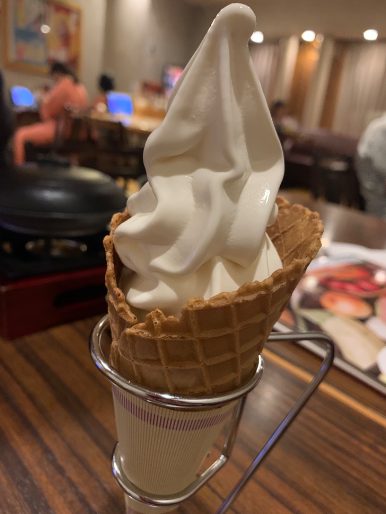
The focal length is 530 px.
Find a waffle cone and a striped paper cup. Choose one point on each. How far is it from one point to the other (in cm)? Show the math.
Waffle cone: pixel (210, 322), depth ≈ 16.8 cm
Striped paper cup: pixel (164, 441), depth ≈ 18.7 cm
Offset across the image ≈ 4.7 cm
Depth offset = 18.7 − 16.8 = 1.9 cm
Total distance = √(offset across the image² + depth offset²) = √(4.7² + 1.9²) = 5.1 cm
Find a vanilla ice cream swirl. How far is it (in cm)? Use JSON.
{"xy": [206, 181], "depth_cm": 20.0}
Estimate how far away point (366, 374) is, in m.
0.283
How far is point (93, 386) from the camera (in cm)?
26.7
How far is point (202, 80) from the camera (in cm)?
20.6
